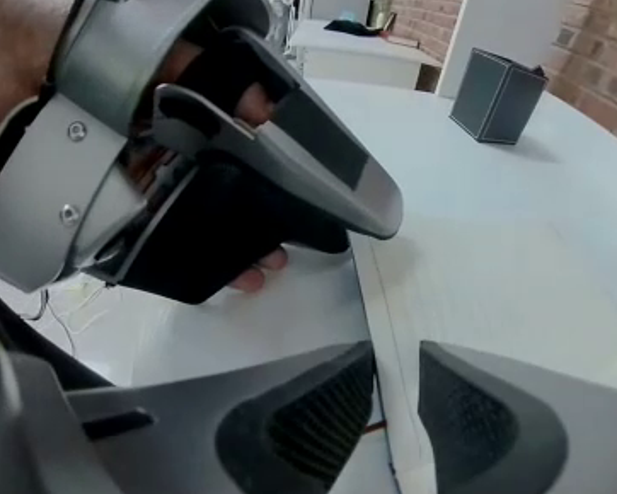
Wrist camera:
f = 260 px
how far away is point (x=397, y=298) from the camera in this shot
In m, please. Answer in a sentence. The camera is separated from point (x=397, y=298) by 0.152 m.
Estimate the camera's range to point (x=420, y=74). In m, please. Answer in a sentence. Looking through the camera, point (x=420, y=74) is about 0.922 m away.
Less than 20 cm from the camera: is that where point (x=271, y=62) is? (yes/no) yes
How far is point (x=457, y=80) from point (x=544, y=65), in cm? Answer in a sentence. The straight-line distance between point (x=457, y=80) and point (x=544, y=65) is 30.0 cm.
